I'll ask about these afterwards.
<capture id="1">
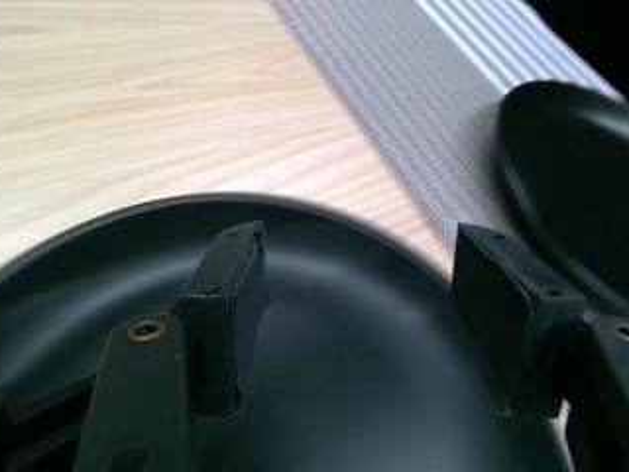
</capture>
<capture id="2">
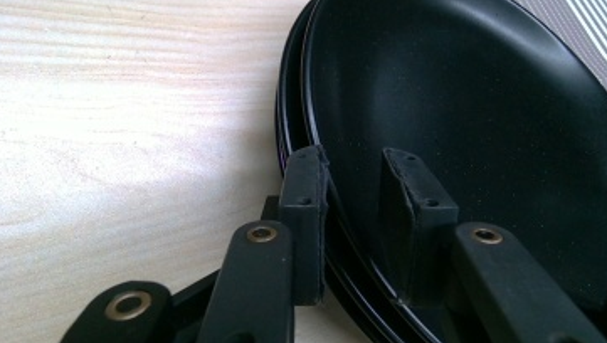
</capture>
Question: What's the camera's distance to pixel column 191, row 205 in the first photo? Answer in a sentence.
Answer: The z-distance from the camera to pixel column 191, row 205 in the first photo is 16.2 cm.

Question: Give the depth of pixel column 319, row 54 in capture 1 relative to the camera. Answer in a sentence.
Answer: The distance from the camera to pixel column 319, row 54 in capture 1 comes out to 30.2 cm.

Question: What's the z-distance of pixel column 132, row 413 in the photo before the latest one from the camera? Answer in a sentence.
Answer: The depth of pixel column 132, row 413 in the photo before the latest one is 5.3 cm.

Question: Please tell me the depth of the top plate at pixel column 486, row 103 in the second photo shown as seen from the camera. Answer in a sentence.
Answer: The estimated depth of the top plate at pixel column 486, row 103 in the second photo shown from the camera is 19.7 cm.

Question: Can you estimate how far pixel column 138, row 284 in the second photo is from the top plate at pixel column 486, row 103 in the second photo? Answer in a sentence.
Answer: The distance separating the top plate at pixel column 486, row 103 in the second photo and pixel column 138, row 284 in the second photo is roughly 19.5 cm.

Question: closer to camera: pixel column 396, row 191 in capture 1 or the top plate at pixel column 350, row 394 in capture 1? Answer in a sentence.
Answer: When pixel column 396, row 191 in capture 1 and the top plate at pixel column 350, row 394 in capture 1 are compared by distance to the camera, the closer is the top plate at pixel column 350, row 394 in capture 1.

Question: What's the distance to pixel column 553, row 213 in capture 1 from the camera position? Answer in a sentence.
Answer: Pixel column 553, row 213 in capture 1 has a depth from the camera of 27.0 cm.

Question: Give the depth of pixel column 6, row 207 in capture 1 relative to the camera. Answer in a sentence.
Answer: Looking through the camera, pixel column 6, row 207 in capture 1 is about 18.2 cm away.

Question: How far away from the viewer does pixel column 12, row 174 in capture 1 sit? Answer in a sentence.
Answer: The range from the camera to pixel column 12, row 174 in capture 1 is 19.1 cm.

